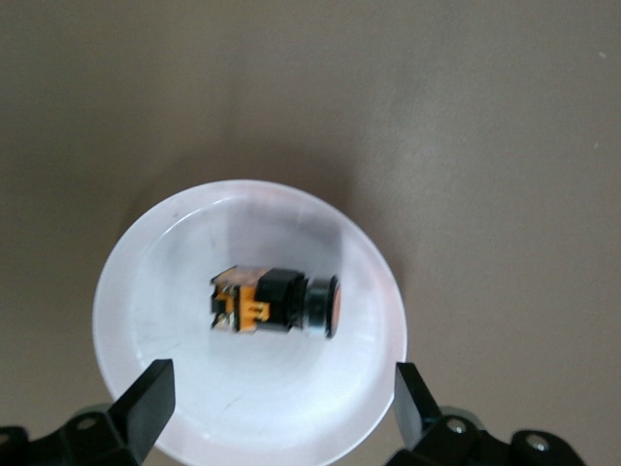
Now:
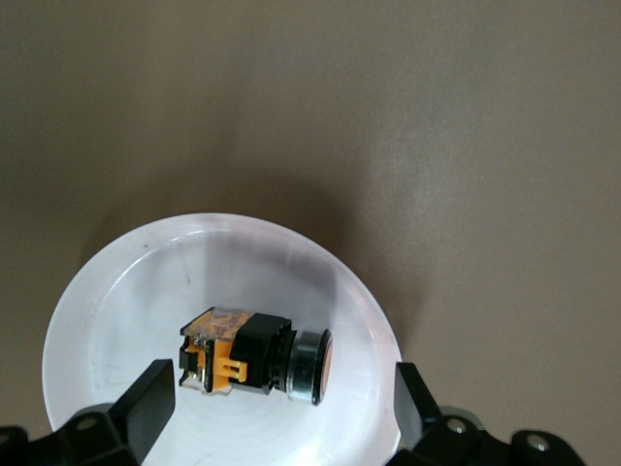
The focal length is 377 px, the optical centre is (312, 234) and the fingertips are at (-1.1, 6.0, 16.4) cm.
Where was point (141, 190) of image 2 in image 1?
[168, 167]
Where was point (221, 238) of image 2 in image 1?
[240, 205]
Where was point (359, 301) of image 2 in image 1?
[363, 252]
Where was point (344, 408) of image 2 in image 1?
[354, 350]
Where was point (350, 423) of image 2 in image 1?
[360, 364]
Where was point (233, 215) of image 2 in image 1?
[250, 180]
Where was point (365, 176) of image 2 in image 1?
[362, 144]
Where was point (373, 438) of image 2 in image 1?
[379, 376]
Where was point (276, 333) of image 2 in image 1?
[291, 282]
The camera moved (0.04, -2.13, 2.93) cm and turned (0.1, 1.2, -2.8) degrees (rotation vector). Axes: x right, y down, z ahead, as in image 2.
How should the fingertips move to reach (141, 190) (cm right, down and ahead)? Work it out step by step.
Match in image 1: (168, 167)
Lens distortion: small
Corrected for the turn = (168, 167) rotated by (-0.1, -1.2, 2.8) degrees = (162, 160)
Shift in y = 160 − 190 = -30 px
Pixels from centre = 160 − 234 = -74 px
Depth = (focal length × move down − pixels from centre × move ahead) ÷ shift = (377 × (-2.13) − (-74) × 2.93) ÷ (-30) = (-803.01 − (-216.82)) ÷ (-30) = -586.19 ÷ (-30) = 19.5 cm
Right of the camera ≈ -9.0 cm
Down from the camera ≈ -2.3 cm
Offset = (right, down, depth) − fingertips = (-9.0, -2.3, 19.5) − (-1.1, 6.0, 16.4) = (-7.9, -8.3, 3.1) cm
Between the fingers? no
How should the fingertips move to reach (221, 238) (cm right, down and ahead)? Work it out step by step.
Match in image 1: (240, 205)
Lens distortion: small
Corrected for the turn = (240, 205) rotated by (-0.1, -1.2, 2.8) degrees = (233, 202)
Shift in y = 202 − 238 = -36 px
Pixels from centre = 202 − 234 = -32 px
Depth = (focal length × move down − pixels from centre × move ahead) ÷ shift = (377 × (-2.13) − (-32) × 2.93) ÷ (-36) = (-803.01 − (-93.76)) ÷ (-36) = -709.25 ÷ (-36) = 19.7 cm
Right of the camera = (x − centre x) × depth ÷ focal length = (221 − 312) × 19.7 ÷ 377 = -4.8 cm
Down from the camera = (y − centre y) × depth ÷ focal length = (238 − 234) × 19.7 ÷ 377 = 0.2 cm
Offset = (right, down, depth) − fingertips = (-4.8, 0.2, 19.7) − (-1.1, 6.0, 16.4) = (-3.7, -5.8, 3.3) cm
Between the fingers? no
